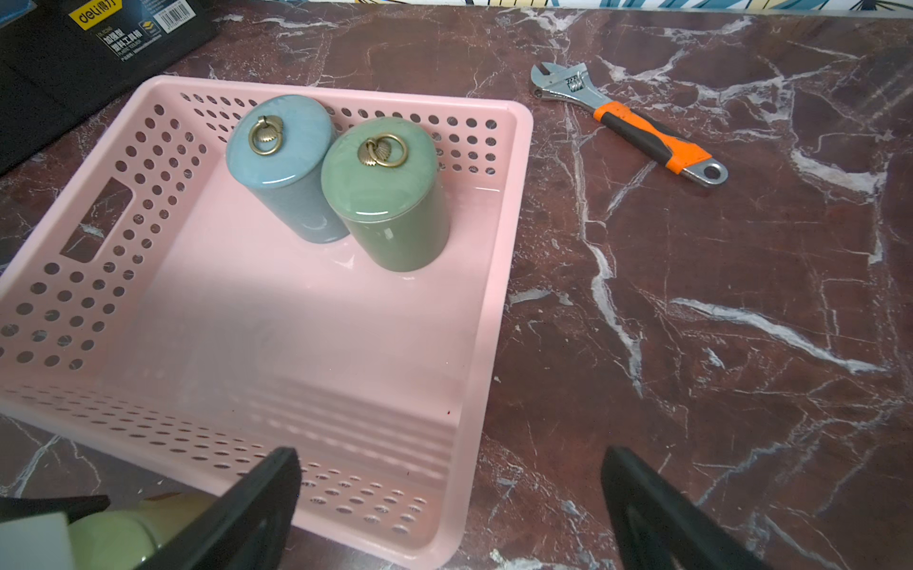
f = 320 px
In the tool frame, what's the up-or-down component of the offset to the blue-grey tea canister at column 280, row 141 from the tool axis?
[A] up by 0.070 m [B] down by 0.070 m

[A]

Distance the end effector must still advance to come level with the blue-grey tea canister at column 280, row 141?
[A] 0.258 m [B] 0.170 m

[B]

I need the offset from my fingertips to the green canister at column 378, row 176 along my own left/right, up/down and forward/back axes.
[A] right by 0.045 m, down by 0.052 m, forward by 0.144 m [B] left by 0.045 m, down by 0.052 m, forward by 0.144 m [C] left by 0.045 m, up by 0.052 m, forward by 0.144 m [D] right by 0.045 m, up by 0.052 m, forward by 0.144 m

[C]

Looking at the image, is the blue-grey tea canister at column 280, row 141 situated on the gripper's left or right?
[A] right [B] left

[B]

